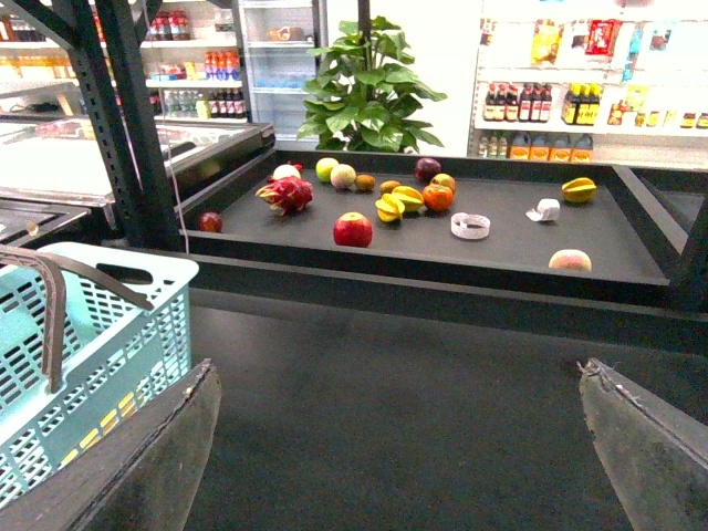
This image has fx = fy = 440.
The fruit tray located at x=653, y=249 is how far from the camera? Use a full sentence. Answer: The z-distance from the camera to the fruit tray located at x=653, y=249 is 101.3 centimetres.
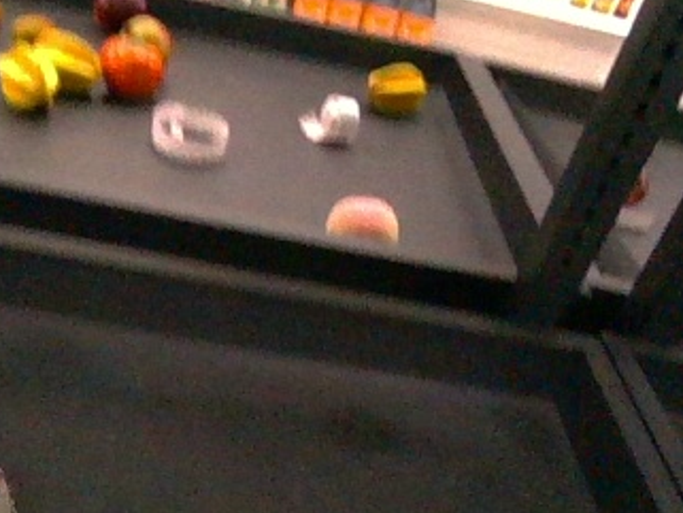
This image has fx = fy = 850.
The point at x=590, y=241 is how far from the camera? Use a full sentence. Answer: The z-distance from the camera to the point at x=590, y=241 is 80.1 centimetres.
